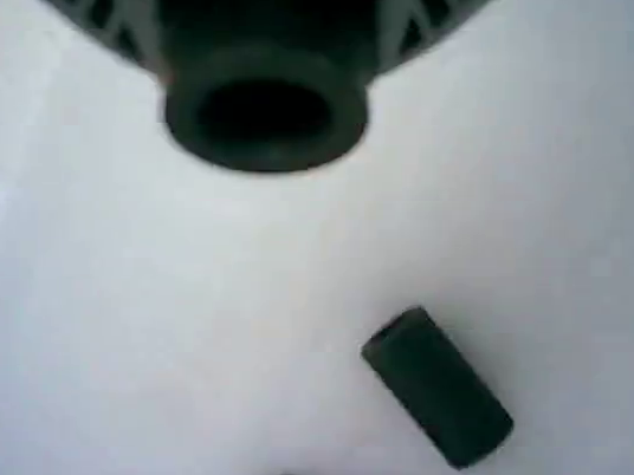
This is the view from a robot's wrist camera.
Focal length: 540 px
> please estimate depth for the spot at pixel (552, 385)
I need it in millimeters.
approximately 281 mm
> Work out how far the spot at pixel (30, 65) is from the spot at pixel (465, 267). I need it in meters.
approximately 0.261 m
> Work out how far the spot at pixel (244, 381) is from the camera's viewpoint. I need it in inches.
approximately 10.6 in
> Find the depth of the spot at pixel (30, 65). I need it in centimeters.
approximately 29.1 cm
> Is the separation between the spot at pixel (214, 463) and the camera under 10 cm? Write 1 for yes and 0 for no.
0
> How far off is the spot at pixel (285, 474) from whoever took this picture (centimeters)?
approximately 26.1 cm
